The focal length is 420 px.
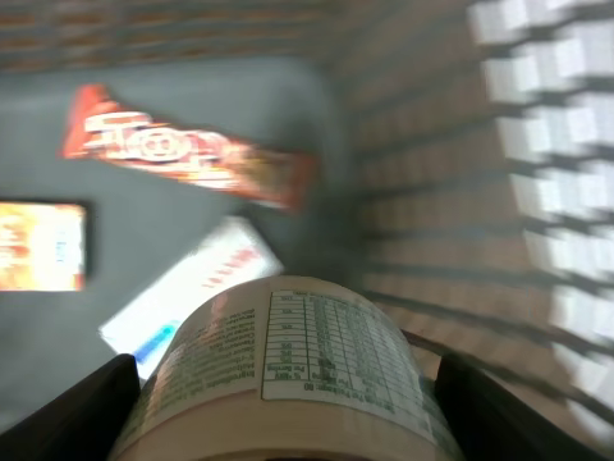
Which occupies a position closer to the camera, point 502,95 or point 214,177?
point 502,95

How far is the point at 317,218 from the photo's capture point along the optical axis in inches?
14.36

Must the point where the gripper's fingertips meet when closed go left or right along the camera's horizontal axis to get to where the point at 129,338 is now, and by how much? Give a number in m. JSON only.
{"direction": "left", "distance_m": 0.118}

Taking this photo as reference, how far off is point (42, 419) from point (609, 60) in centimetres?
26.0

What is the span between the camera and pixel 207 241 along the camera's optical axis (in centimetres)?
31.7

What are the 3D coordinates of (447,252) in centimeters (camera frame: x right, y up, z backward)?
(10.3, -1.6, -31.2)

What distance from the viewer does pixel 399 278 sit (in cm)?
35.1

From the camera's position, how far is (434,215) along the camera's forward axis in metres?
0.31

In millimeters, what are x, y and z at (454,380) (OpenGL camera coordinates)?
(28, -29, -81)

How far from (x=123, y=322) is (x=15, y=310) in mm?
67

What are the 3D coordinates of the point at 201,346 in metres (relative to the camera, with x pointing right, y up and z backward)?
(-0.020, -0.022, -0.079)

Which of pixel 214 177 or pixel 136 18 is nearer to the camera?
pixel 136 18

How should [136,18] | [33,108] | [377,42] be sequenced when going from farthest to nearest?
1. [377,42]
2. [33,108]
3. [136,18]

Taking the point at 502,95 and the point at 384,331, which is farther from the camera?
the point at 502,95

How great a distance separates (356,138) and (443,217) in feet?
0.34

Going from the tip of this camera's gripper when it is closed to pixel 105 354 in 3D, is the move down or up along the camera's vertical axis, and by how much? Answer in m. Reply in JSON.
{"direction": "down", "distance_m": 0.052}

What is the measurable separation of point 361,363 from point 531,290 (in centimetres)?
22.5

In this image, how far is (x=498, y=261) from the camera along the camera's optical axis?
0.914 feet

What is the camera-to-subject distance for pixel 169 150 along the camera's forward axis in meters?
0.29

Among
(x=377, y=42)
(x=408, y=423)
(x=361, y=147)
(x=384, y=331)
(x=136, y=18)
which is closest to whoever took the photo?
(x=408, y=423)

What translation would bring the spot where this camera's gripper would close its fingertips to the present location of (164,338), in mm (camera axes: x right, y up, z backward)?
(-96, -44, -197)

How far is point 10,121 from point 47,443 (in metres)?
0.27

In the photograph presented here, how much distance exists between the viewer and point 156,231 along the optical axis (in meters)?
0.30

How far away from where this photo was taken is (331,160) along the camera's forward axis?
372 mm

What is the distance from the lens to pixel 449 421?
8.1 centimetres

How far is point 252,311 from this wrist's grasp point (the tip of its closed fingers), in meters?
0.02

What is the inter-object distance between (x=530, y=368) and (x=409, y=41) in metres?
0.22
